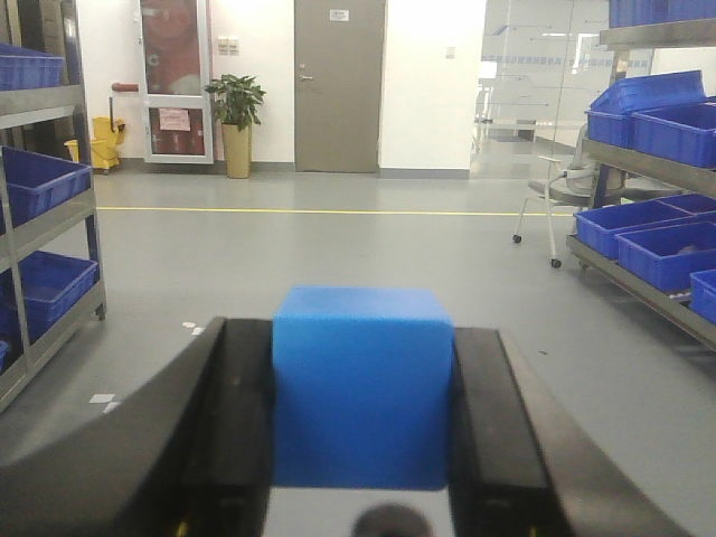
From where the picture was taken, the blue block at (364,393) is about 10cm away.
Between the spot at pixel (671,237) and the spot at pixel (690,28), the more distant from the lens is the spot at pixel (671,237).
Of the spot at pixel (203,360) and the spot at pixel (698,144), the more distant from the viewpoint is the spot at pixel (698,144).
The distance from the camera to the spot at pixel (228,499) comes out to 8cm.
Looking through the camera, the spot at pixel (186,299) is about 256cm away.
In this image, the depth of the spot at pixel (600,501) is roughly 7cm.
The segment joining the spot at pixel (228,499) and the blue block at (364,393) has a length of 3cm.
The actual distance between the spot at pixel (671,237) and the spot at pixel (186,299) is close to 218cm.
